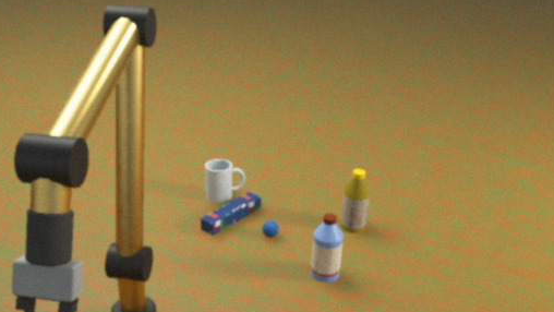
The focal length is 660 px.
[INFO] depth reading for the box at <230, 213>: 171 cm
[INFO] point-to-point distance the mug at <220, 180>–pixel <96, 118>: 82 cm
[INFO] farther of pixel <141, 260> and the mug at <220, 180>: The mug at <220, 180>
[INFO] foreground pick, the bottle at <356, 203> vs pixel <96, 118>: Pixel <96, 118>
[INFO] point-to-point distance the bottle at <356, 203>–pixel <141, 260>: 62 cm
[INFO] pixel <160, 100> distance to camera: 248 cm
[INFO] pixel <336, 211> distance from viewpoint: 181 cm
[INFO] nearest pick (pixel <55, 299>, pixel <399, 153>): Pixel <55, 299>
